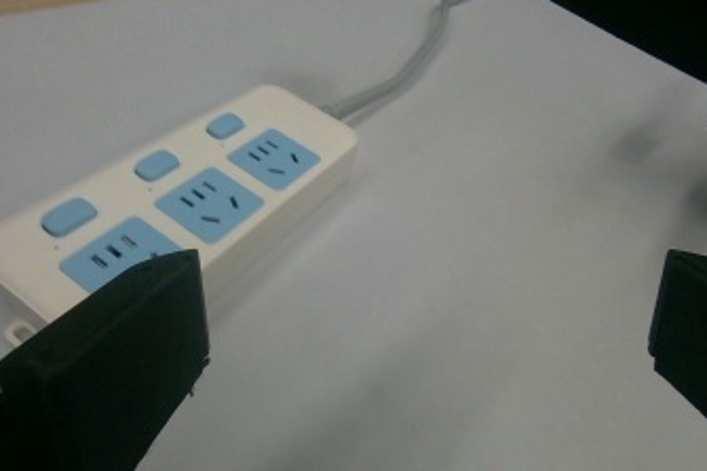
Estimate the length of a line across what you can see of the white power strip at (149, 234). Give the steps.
Physical size: about 16.6 cm
Endpoints: (17, 306), (348, 129)
Size in pixels = sqrt((348 - 17)^2 + (306 - 129)^2) = 375 px
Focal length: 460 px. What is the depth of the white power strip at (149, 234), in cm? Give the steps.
Distance from the camera = focal length * physical size / size in pixels = 460 * 16.6 / 375 = 20.4 cm
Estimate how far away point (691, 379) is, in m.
0.08
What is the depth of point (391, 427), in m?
0.19
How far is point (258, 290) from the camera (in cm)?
21.2
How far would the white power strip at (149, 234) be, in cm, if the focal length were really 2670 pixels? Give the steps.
Distance from the camera = focal length * physical size / size in pixels = 2670 * 16.6 / 375 = 118.2 cm
